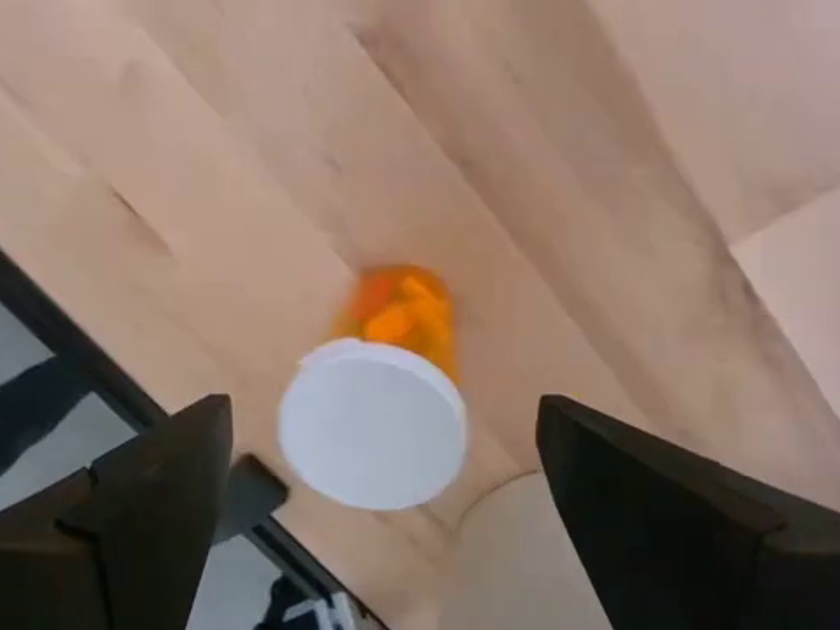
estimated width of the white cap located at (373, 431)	43 mm
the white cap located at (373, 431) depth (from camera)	132 mm
